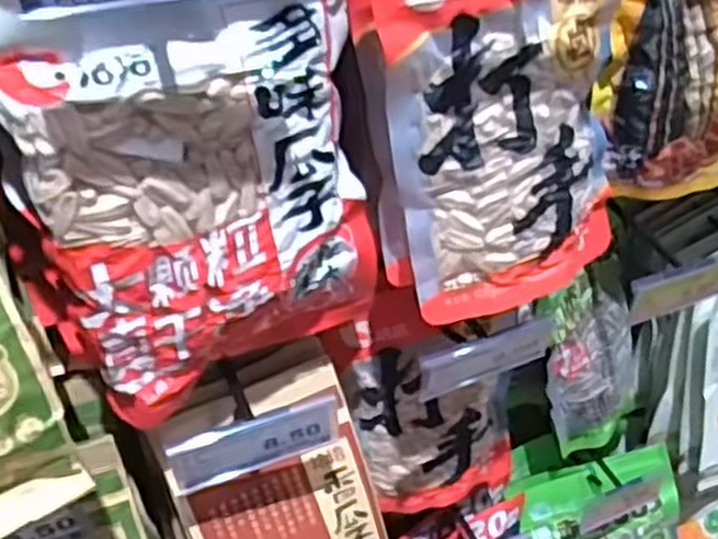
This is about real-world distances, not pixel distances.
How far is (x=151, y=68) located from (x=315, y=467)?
0.307 metres

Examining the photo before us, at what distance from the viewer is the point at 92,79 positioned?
385 millimetres

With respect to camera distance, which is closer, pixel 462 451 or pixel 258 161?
pixel 258 161

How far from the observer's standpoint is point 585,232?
21.20 inches

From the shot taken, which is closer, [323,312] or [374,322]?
[323,312]

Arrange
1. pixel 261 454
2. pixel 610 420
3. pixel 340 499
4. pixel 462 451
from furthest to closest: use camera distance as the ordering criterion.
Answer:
pixel 610 420 → pixel 462 451 → pixel 340 499 → pixel 261 454

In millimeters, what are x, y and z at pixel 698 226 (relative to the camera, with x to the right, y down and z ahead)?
(353, -47, 830)

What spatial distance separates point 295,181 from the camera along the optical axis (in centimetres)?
45.2

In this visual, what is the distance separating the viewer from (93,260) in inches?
16.47

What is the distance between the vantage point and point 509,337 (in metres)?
0.565

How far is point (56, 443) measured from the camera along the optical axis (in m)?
0.407

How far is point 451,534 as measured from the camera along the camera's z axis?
81.2 cm

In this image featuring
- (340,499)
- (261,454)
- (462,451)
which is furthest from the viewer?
(462,451)

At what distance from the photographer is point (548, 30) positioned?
47.0cm

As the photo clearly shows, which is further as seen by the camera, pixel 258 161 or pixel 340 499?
pixel 340 499

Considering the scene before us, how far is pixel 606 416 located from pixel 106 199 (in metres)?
0.559

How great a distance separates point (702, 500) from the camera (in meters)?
0.982

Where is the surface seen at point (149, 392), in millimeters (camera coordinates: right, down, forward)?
(-112, 69, 480)

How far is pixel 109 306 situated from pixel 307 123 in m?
0.133

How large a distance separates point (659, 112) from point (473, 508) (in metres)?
0.469

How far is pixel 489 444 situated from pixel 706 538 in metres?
0.458

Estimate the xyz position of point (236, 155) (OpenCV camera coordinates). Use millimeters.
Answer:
(-57, -54, 429)

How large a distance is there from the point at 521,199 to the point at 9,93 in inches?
10.30
